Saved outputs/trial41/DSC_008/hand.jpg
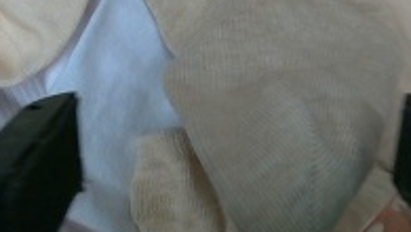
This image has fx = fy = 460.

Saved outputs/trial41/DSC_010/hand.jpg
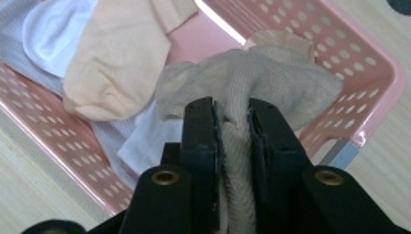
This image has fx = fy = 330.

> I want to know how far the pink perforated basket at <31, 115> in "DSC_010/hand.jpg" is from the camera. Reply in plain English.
Close to 23.6 cm.
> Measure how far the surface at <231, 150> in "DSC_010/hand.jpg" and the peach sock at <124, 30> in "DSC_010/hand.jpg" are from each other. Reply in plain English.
Just about 23.3 cm.
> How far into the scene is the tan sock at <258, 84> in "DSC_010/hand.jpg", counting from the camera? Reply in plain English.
Around 11.7 cm.
